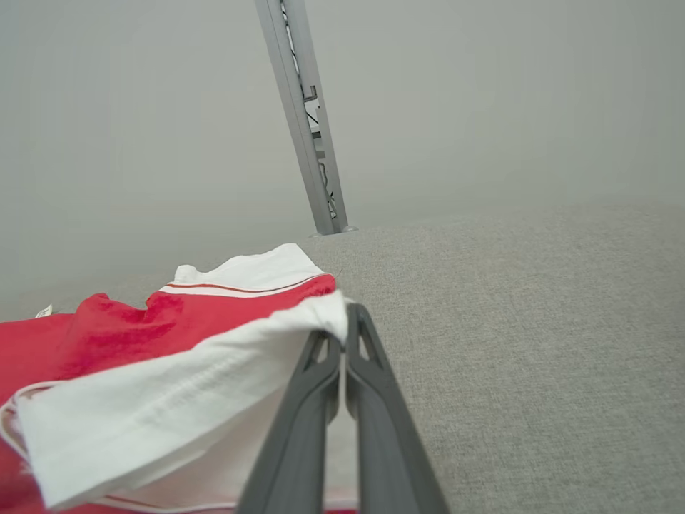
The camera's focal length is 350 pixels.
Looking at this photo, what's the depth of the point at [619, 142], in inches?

24.1 in

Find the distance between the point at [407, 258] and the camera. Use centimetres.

33.2 cm

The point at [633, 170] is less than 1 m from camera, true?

yes

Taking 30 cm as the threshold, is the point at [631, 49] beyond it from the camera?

yes

